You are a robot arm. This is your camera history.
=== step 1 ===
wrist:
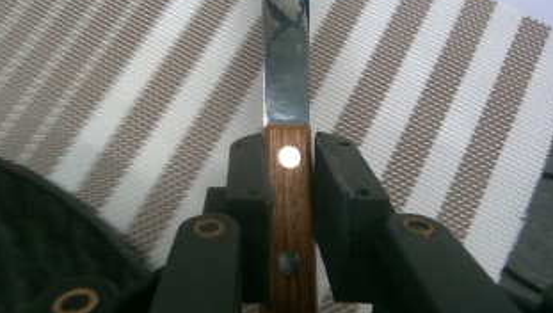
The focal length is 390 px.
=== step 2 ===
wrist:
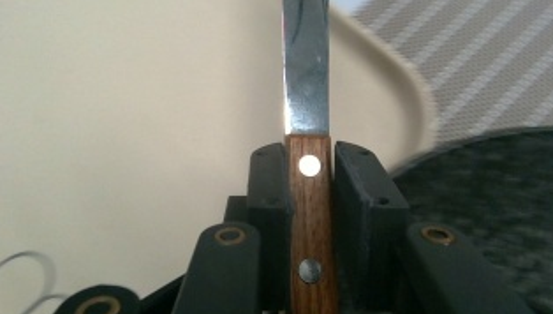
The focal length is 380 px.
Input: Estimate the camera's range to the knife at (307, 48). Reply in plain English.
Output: It's about 0.099 meters away.
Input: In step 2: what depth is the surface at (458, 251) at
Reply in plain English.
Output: About 0.067 meters.
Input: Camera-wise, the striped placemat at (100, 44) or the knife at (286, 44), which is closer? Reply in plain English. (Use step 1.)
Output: The knife is closer.
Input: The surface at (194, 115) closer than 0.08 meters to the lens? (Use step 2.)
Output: no
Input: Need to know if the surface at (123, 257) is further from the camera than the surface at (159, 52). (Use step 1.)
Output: no
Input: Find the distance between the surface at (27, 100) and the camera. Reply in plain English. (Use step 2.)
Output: It's roughly 0.179 meters from the lens.
